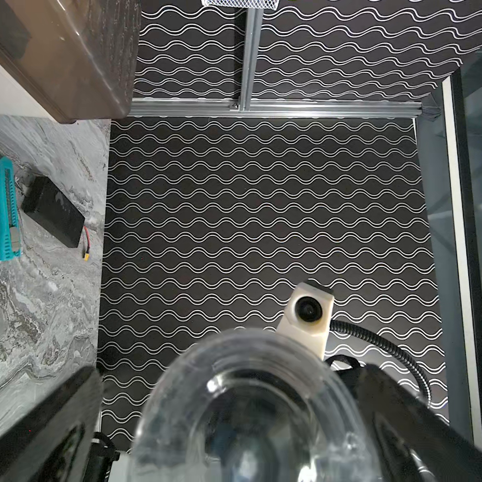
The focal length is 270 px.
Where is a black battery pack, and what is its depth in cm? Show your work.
Location: (47, 206)
Opposite edges: (44, 227), (67, 198)
Apparent size = sqrt((67 - 44)**2 + (227 - 198)**2) = 37 px
Actual size ~ 6.4 cm
Distance from the camera = focal length * actual size / apparent size = 270 * 6.4 / 37 = 46.7 cm
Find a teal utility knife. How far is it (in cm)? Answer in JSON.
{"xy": [7, 238], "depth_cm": 40.0}
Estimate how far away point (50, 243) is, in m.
0.516
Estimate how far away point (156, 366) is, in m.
0.743
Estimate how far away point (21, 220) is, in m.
0.438
